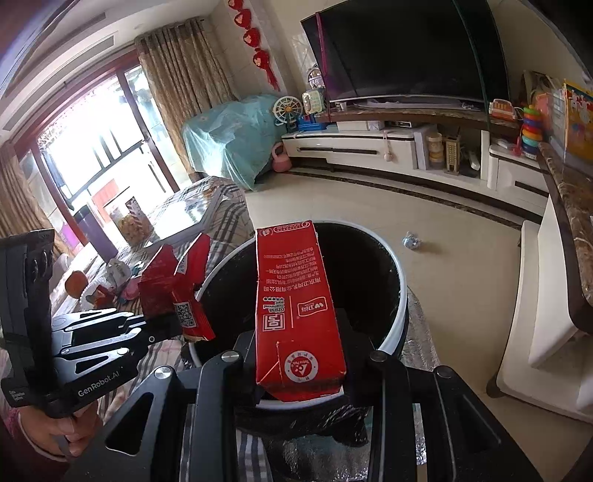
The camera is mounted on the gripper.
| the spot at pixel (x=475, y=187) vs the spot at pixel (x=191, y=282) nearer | spot at pixel (x=191, y=282) |
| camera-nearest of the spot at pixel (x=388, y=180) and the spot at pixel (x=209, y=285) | spot at pixel (x=209, y=285) |
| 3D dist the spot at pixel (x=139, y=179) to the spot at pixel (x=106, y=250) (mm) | 3534 |
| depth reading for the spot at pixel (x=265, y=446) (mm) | 151 |
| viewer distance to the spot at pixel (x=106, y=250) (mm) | 511 |
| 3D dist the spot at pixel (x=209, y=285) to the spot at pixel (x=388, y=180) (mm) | 1305 |
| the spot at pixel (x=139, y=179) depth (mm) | 3012 |
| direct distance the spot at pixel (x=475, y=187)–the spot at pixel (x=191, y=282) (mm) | 1216 |
